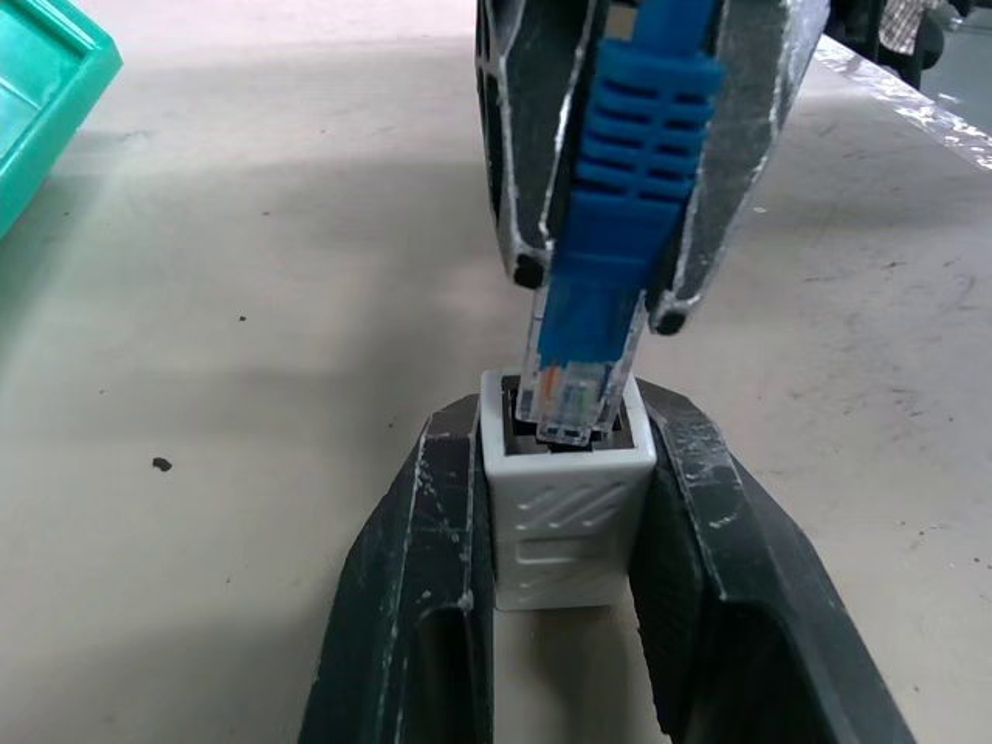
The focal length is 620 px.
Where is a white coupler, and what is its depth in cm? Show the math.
Position in the image: (561, 520)
Edge pixels: (490, 492), (648, 482)
Apparent span = sqrt((648 - 490)^2 + (492 - 482)^2) = 158 px
Actual span: about 1.9 cm
Distance from the camera = focal length * actual span / apparent span = 620 * 1.9 / 158 = 7.5 cm
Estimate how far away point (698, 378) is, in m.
0.12
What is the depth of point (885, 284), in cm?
13.9
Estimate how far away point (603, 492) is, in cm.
7.5
